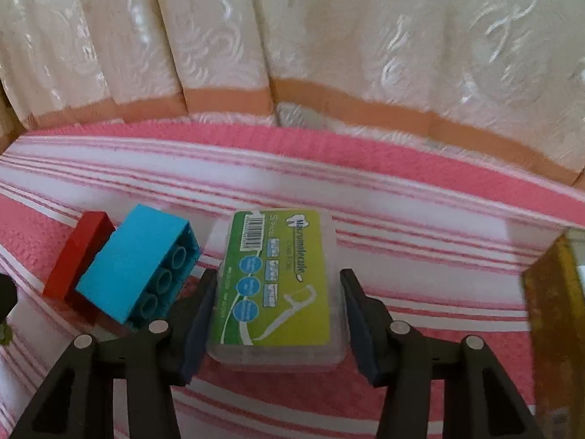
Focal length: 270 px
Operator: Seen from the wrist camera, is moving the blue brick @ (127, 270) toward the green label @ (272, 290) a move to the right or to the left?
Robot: Right
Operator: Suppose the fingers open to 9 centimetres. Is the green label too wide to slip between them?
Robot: No
